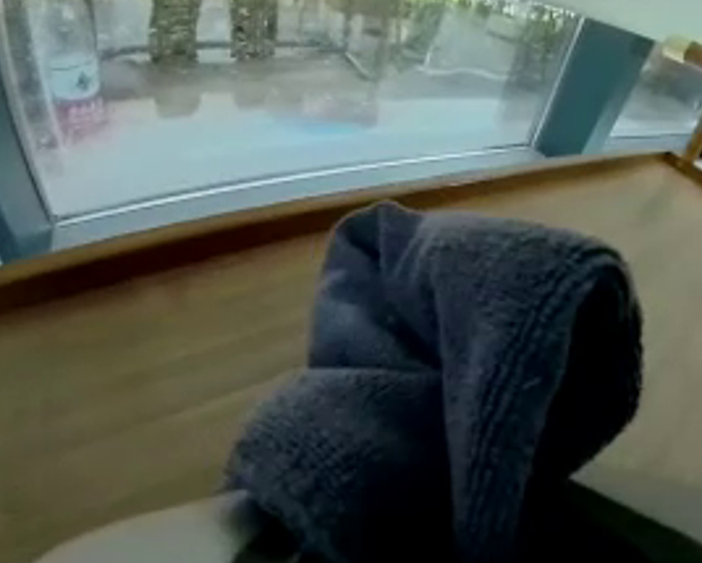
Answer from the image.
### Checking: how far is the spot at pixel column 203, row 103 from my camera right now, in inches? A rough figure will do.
Looks like 23 in.

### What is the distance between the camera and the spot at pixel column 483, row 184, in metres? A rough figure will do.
The spot at pixel column 483, row 184 sits about 0.24 m away.

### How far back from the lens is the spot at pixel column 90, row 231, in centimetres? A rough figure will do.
About 49 cm.

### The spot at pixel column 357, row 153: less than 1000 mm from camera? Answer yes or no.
yes

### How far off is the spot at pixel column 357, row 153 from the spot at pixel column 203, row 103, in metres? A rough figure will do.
Around 0.27 m, point to point.

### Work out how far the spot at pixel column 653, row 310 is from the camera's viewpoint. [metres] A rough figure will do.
Roughly 0.18 m from the viewpoint.

